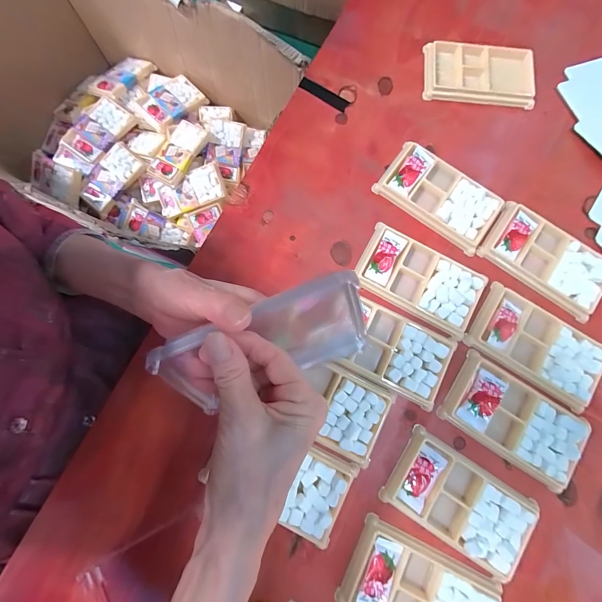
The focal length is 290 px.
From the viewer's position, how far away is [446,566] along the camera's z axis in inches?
10.82

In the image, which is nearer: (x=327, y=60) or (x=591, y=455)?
(x=591, y=455)

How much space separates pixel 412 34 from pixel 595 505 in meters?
0.586

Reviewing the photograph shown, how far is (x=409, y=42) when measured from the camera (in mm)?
386

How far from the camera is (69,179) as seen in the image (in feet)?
1.810

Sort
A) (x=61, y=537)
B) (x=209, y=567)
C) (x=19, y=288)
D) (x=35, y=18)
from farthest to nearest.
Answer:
(x=35, y=18) → (x=61, y=537) → (x=19, y=288) → (x=209, y=567)

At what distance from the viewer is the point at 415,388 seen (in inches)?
11.84

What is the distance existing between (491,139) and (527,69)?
0.359 ft

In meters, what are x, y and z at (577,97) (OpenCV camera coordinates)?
(0.354, -0.261, 0.375)

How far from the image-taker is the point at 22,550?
0.268 m

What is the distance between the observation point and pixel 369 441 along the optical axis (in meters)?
0.289

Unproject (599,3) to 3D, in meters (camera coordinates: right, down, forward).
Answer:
(0.401, -0.399, 0.393)

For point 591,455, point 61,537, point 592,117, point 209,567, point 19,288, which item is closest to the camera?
point 209,567

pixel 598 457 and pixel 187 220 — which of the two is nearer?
pixel 598 457

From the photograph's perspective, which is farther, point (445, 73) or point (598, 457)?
point (445, 73)

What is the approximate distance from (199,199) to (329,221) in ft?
1.154

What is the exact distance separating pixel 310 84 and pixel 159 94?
0.414 meters

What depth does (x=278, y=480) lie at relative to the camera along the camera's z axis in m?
0.148

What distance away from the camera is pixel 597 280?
323 mm

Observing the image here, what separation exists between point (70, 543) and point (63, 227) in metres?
0.299

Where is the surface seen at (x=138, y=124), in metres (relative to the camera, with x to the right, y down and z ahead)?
(-0.335, -0.365, 0.594)

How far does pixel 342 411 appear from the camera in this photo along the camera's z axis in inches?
11.62

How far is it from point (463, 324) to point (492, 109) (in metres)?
0.281
